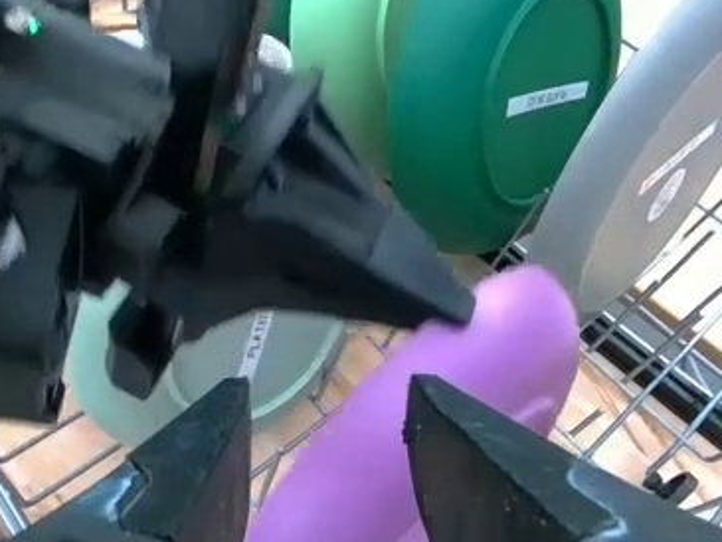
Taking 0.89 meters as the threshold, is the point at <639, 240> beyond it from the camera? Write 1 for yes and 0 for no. 0
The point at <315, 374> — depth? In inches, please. 17.3 inches
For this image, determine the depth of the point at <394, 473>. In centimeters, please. 16.5 centimeters
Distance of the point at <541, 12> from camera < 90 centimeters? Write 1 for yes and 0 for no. 1
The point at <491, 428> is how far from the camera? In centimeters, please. 8.4 centimeters
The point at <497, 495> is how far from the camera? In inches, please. 3.0 inches
